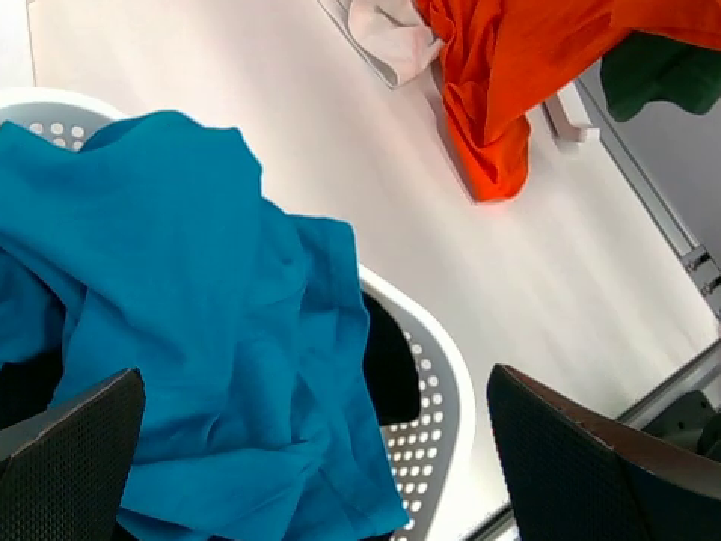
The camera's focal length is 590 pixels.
depth from camera for the spot at pixel <257, 14>
54.2 cm.

depth from camera for the spot at pixel <305, 23>
56.2 cm.

depth from camera for the spot at pixel <373, 45>
57.1 cm.

